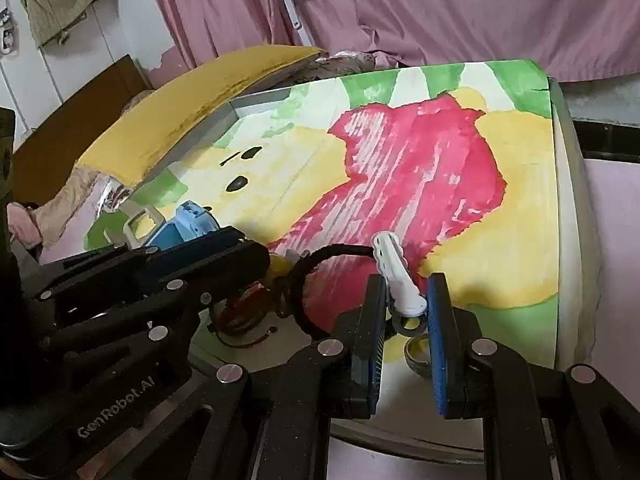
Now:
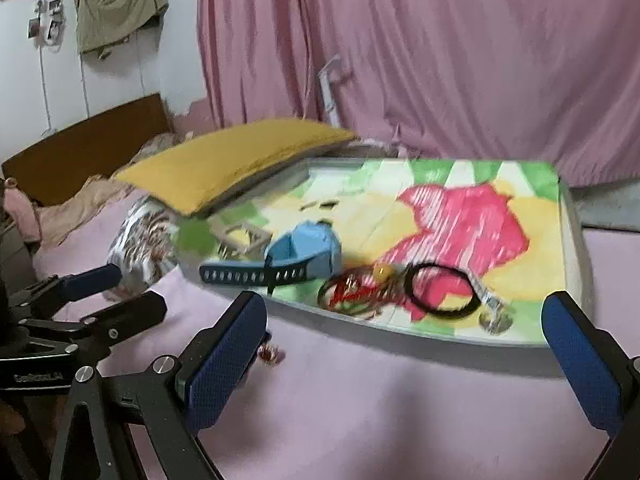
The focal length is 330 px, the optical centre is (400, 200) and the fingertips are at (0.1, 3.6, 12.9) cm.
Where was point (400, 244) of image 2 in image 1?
[317, 206]
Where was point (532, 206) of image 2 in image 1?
[512, 125]
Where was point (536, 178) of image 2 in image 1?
[518, 83]
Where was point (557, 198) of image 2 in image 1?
[549, 111]
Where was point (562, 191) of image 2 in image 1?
[554, 101]
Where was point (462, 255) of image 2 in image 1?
[400, 217]
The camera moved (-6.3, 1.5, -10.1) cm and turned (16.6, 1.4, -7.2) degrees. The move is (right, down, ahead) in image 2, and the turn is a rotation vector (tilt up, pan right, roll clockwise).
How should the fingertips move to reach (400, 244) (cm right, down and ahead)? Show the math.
Match in image 1: (317, 206)
Lens distortion: small
With the camera's turn undone = (317, 206) rotated by (-16.6, -1.4, 7.2) degrees = (298, 293)
Parallax in x = 298 - 400 = -102 px
Pixels from centre = 298 - 400 = -102 px
Depth = (focal length · move right - pixels from centre · move ahead) / parallax = (330 · (-6.3) - (-102) · (-10.1)) / (-102) = (-2079 - 1030.2) / (-102) = -3109.2 / (-102) = 30.5 cm
Right of the camera = (x - centre x) · depth / focal length = (400 - 400) · 30.5 / 330 = 0.0 cm
Down from the camera = (y - centre y) · depth / focal length = (244 - 200) · 30.5 / 330 = 4.1 cm
From the fingertips = (right, down, depth) - fingertips = (0.0, 4.1, 30.5) - (0.1, 3.6, 12.9) = (-0.1, 0.5, 17.6) cm
Would the fingertips close on that exact spot? no
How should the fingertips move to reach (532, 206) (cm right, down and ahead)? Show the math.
Match in image 1: (512, 125)
Lens distortion: too large to triangulate
Depth ≈ 32.5 cm
Right of the camera ≈ 13.8 cm
Down from the camera ≈ 0.6 cm
From the fingertips = (right, down, depth) - fingertips = (13.8, 0.6, 32.5) - (0.1, 3.6, 12.9) = (13.7, -3.0, 19.6) cm
Would the fingertips close on that exact spot? no
